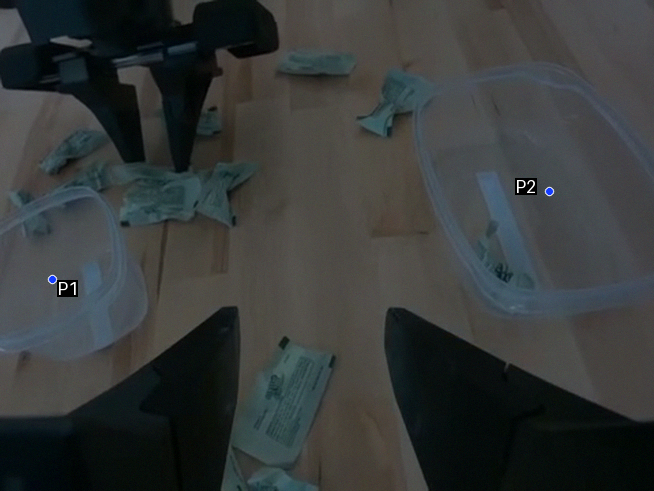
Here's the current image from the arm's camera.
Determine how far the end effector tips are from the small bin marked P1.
0.244 metres
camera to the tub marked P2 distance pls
0.256 metres
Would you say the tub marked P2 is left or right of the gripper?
right
